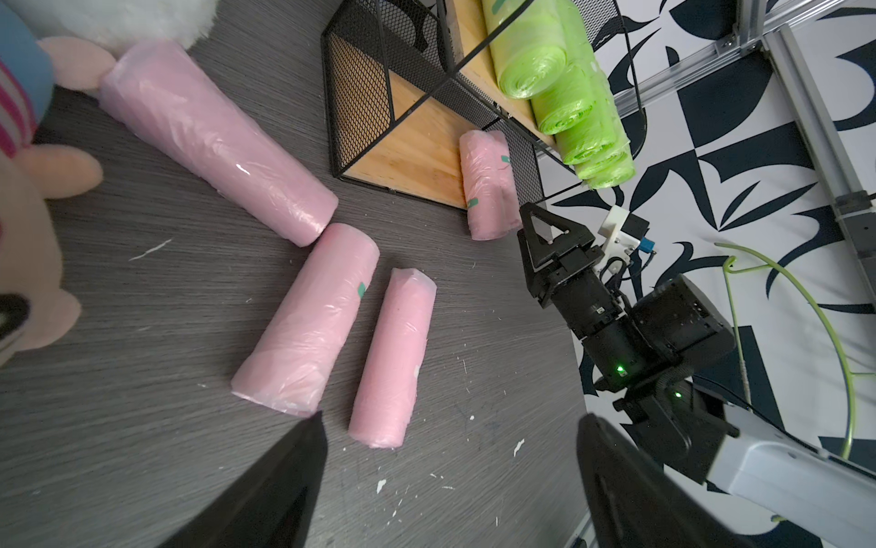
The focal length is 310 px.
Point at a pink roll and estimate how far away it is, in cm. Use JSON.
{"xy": [159, 94], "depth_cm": 17.3}
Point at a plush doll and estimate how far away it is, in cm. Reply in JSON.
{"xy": [86, 61], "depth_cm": 15.5}
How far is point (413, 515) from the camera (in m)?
0.29
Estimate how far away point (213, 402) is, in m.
0.20
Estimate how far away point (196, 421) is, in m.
0.19
